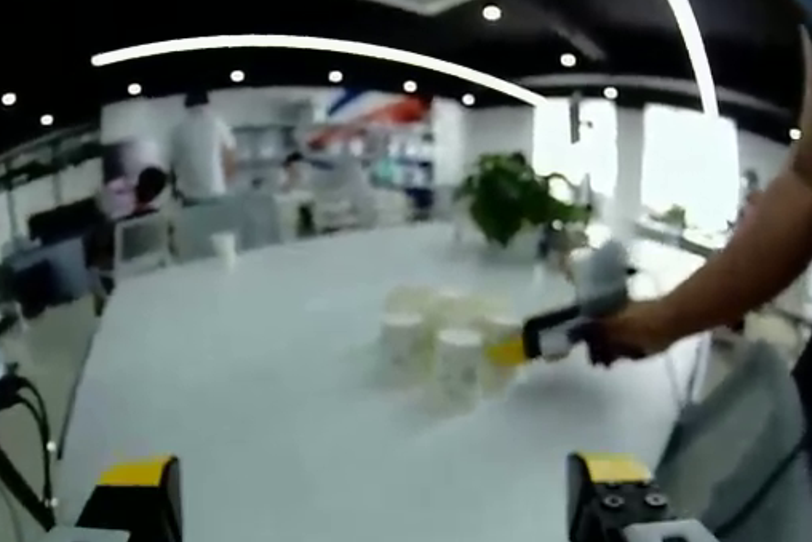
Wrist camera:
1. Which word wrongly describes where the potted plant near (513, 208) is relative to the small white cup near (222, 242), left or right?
left
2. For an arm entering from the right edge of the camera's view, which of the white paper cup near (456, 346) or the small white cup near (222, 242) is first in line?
the white paper cup
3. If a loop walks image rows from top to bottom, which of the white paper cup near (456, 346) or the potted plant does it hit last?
the white paper cup
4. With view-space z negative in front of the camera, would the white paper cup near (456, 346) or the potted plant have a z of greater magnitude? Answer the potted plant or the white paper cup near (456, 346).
the potted plant
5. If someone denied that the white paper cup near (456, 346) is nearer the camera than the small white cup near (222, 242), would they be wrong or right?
wrong
